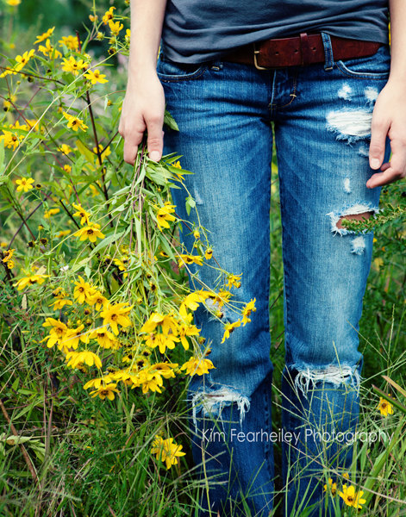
the denim belt loop seen at (x=327, y=52) depth (from camera): 118 cm
depth order the brown leather belt vs pixel (x=259, y=423) - farther: pixel (x=259, y=423)
Distance (pixel (x=170, y=73), the denim belt loop seen at (x=327, y=52)): 25 cm
range to pixel (x=313, y=292): 128 cm
depth to pixel (x=308, y=209): 126 cm
sensor-to-blue jeans seen at (x=309, y=264) distance: 127 cm
